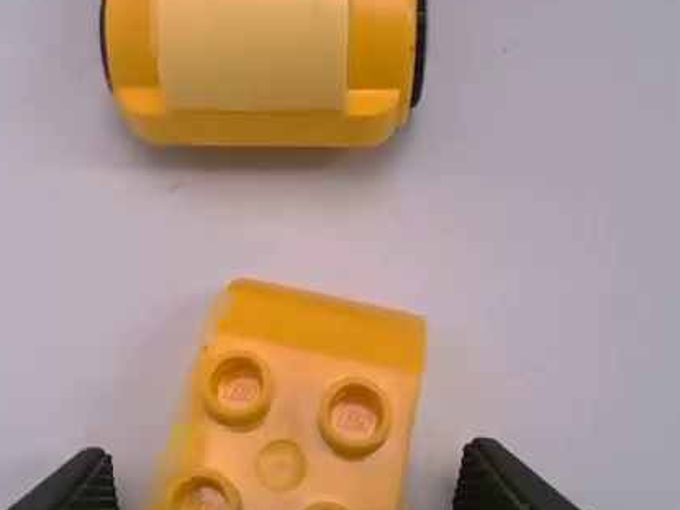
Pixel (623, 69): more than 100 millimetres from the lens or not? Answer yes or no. Yes.
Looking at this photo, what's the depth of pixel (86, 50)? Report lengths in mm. That's 147 millimetres.
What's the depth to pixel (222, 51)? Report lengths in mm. Pixel (222, 51) sits about 106 millimetres away.
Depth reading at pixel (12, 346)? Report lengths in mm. 112 millimetres.
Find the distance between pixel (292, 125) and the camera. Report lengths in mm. About 115 millimetres.
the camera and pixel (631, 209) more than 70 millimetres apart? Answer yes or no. Yes.
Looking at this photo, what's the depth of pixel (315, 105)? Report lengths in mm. The camera is 111 millimetres from pixel (315, 105).
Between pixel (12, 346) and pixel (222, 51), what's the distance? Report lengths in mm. Roughly 65 millimetres.
